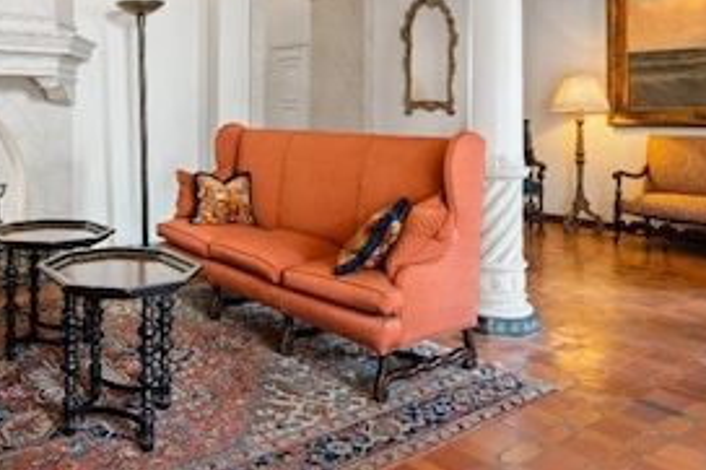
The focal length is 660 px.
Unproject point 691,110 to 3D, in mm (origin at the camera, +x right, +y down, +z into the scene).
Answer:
(3048, -1243, 6671)

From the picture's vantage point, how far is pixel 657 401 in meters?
3.27

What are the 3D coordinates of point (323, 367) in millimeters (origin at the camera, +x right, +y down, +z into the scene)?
(-184, 601, 3350)

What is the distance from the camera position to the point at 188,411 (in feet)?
9.12

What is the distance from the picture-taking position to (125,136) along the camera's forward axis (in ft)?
17.5

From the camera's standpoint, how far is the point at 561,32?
7399mm

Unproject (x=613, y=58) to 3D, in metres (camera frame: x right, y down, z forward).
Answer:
(2.57, -1.86, 7.05)

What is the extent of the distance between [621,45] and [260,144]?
445 cm

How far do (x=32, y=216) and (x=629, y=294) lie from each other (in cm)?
429

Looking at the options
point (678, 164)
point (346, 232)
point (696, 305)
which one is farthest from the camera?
point (678, 164)

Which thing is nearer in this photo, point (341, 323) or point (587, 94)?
point (341, 323)

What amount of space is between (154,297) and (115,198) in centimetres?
318

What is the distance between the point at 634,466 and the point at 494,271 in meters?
1.46

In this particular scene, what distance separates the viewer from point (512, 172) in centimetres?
395

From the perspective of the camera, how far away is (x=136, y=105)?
5.34 meters

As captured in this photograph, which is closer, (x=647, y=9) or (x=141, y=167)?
(x=141, y=167)

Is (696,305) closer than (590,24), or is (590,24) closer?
(696,305)

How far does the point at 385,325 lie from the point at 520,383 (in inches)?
29.5

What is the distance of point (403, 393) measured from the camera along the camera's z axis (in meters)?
3.13

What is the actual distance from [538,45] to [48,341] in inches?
246

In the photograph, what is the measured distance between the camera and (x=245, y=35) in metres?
5.79

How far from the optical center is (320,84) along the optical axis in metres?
7.79

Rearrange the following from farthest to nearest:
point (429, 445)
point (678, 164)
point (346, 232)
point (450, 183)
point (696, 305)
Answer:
1. point (678, 164)
2. point (696, 305)
3. point (346, 232)
4. point (450, 183)
5. point (429, 445)
